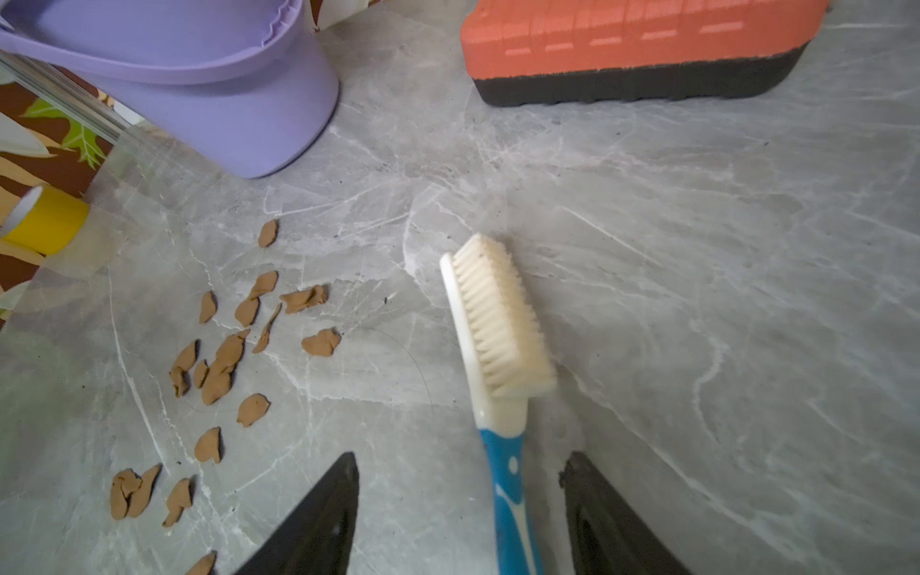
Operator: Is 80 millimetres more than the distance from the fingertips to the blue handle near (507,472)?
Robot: yep
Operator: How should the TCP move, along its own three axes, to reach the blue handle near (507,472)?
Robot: 20 millimetres to the right, 35 millimetres down, 25 millimetres forward
